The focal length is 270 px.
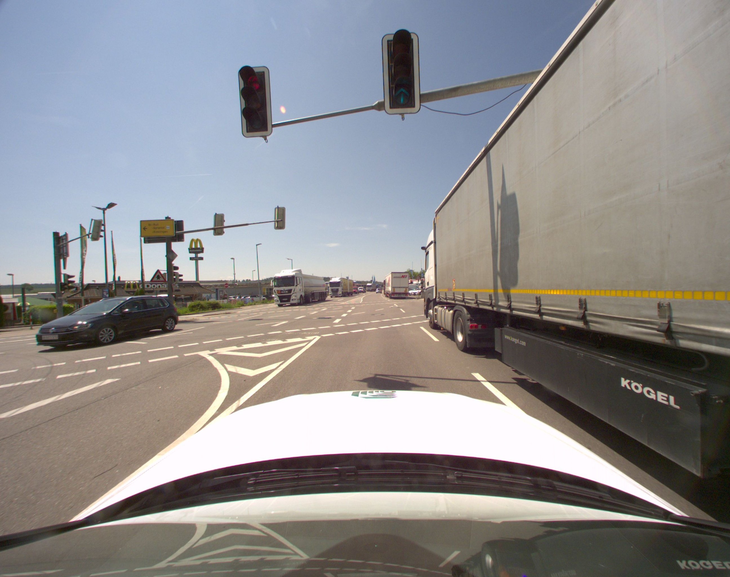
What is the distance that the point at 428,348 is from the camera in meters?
6.88

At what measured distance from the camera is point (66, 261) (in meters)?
17.9

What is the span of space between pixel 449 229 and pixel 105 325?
11.5 m

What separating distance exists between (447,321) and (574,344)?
462 centimetres

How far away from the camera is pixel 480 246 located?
522cm

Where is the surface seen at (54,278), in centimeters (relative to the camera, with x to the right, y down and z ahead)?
(-2028, -54, 1755)

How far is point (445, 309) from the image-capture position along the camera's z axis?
7.97 metres

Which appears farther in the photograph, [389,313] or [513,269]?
[389,313]

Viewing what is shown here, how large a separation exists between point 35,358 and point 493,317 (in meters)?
11.6

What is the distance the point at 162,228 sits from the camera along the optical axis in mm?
16194

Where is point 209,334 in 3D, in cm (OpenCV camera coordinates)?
(-596, 173, 1016)

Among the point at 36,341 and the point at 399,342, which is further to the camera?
the point at 36,341

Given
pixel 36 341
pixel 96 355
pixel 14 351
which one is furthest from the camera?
pixel 36 341

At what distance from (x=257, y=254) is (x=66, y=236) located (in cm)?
2326

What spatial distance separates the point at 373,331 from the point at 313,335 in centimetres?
215

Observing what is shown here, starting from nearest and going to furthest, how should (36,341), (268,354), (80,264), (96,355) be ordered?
(268,354) < (96,355) < (36,341) < (80,264)

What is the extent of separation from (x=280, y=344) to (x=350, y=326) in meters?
3.88

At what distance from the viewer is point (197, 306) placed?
2588cm

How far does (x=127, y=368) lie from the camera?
563 centimetres

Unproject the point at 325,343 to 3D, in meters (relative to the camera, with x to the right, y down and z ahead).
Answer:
(-1.25, 1.58, 7.64)

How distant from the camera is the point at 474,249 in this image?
212 inches

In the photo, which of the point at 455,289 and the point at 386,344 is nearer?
the point at 455,289

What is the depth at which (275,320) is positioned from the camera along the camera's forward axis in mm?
14288
